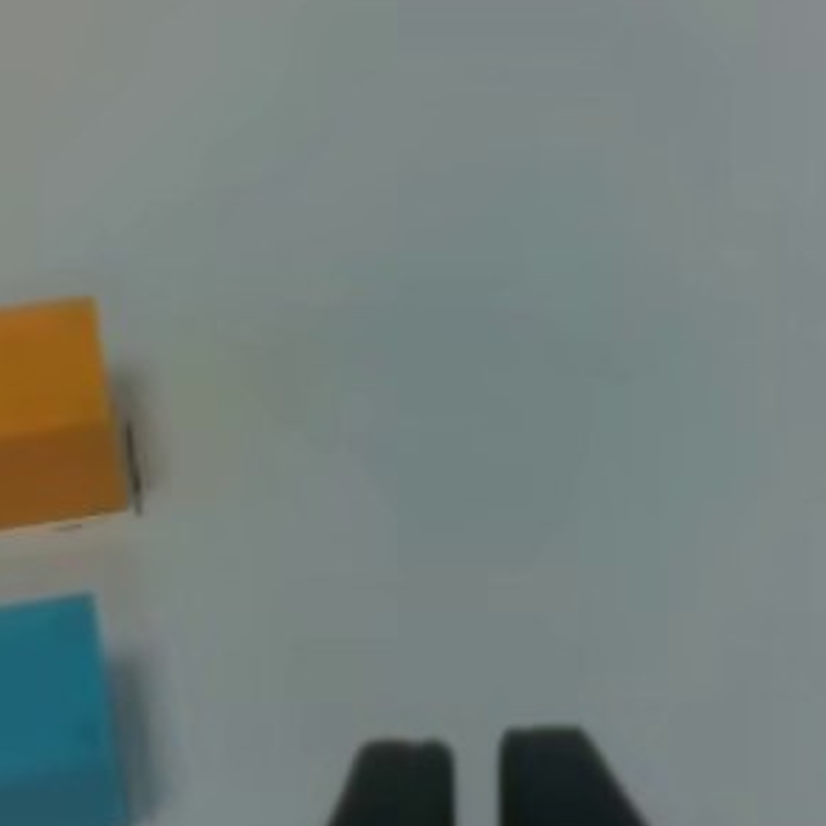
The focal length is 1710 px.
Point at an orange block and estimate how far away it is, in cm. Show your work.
Location: (23, 427)
Edge pixels: (6, 308), (44, 522)
Span in pixels = √((44 - 6)² + (522 - 308)²) = 217 px
Actual span ≈ 5.5 cm
Distance from the camera = focal length · actual span / span in pixels = 1710 · 5.5 / 217 = 43.3 cm
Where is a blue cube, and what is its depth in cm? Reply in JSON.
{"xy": [12, 737], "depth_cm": 36.0}
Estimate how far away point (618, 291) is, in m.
0.50
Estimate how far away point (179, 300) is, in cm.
49.2
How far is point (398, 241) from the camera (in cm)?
51.2
